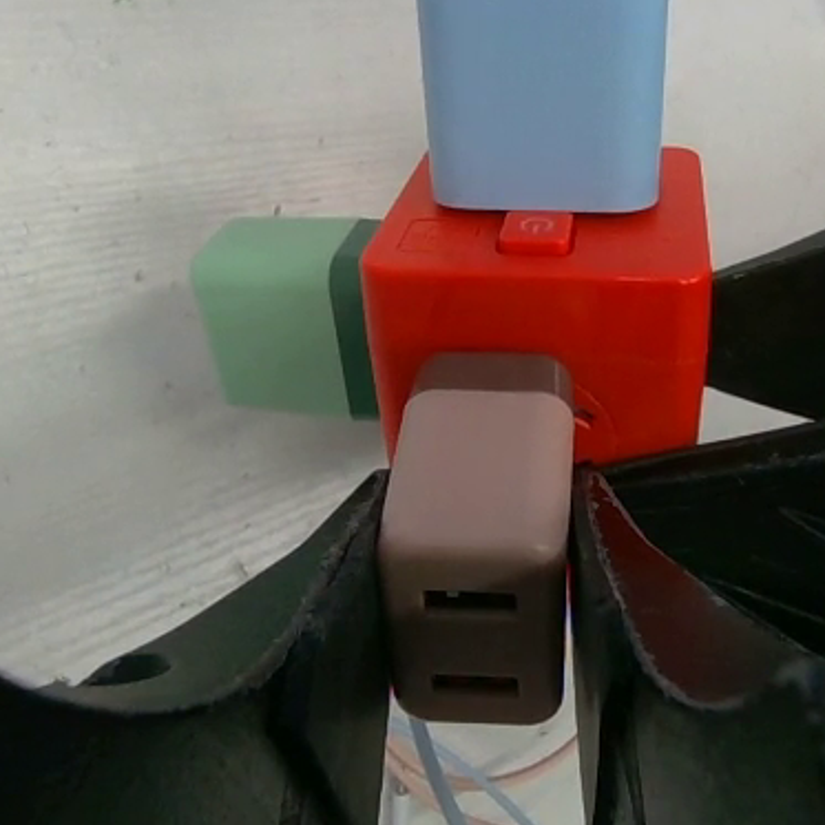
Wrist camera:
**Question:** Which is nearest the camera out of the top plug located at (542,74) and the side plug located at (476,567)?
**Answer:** The side plug

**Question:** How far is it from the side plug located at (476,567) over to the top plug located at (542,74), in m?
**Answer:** 0.076 m

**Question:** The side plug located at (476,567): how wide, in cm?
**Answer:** 2.5 cm

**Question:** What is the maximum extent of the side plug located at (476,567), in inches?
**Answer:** 2.3 in

